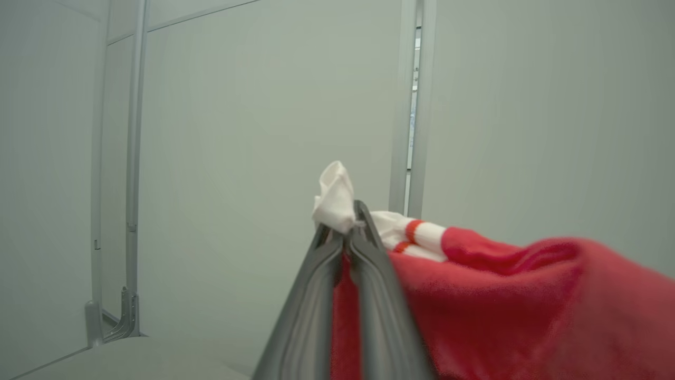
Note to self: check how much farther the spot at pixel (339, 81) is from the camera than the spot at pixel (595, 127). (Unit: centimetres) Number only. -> 14.5
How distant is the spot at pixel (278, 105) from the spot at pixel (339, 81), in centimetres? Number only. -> 15.9
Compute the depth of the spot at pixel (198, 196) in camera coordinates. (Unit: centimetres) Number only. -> 71.0
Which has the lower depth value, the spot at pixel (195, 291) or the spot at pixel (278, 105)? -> spot at pixel (278, 105)
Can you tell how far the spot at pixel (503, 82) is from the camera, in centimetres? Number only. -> 44.9
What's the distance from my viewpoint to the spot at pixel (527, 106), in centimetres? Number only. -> 44.0
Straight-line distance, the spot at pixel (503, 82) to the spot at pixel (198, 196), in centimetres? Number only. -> 75.1
